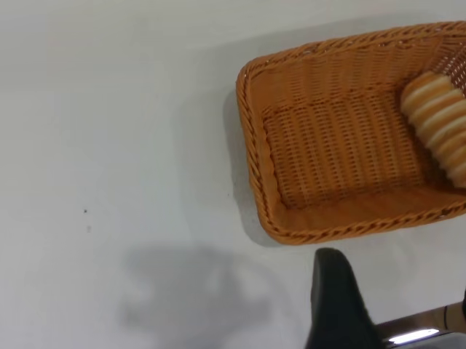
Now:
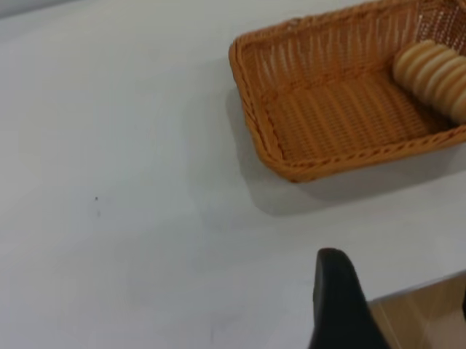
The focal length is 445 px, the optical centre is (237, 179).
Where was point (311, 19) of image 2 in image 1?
[330, 45]
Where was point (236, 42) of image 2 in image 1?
[246, 71]
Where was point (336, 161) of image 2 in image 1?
[335, 233]
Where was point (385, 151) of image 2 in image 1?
[381, 225]
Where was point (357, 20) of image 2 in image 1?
[377, 48]
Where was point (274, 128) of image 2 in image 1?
[271, 151]
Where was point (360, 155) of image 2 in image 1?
[357, 228]
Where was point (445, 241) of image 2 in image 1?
[412, 285]
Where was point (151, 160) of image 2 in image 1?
[141, 171]
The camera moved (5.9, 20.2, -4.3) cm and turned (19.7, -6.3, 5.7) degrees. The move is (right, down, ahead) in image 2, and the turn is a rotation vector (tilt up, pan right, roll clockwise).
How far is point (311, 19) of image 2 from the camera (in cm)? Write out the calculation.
In image 1: (330, 45)
Lens distortion: small
With the camera's turn undone = (330, 45) rotated by (-19.7, 6.3, -5.7) degrees = (371, 190)
Shift in y = 190 - 19 = 171 px
Pixels from centre = 190 - 179 = 11 px
Depth = (focal length * move down - pixels from centre * move ahead) / shift = (445 * 20.2 - 11 * (-4.3)) / 171 = (8989 - (-47.3)) / 171 = 9036.3 / 171 = 52.8 cm
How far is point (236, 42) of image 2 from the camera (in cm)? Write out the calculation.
In image 1: (246, 71)
Lens distortion: small
With the camera's turn undone = (246, 71) rotated by (-19.7, 6.3, -5.7) degrees = (292, 223)
Shift in y = 223 - 42 = 181 px
Pixels from centre = 223 - 179 = 44 px
Depth = (focal length * move down - pixels from centre * move ahead) / shift = (445 * 20.2 - 44 * (-4.3)) / 181 = (8989 - (-189.2)) / 181 = 9178.2 / 181 = 50.7 cm
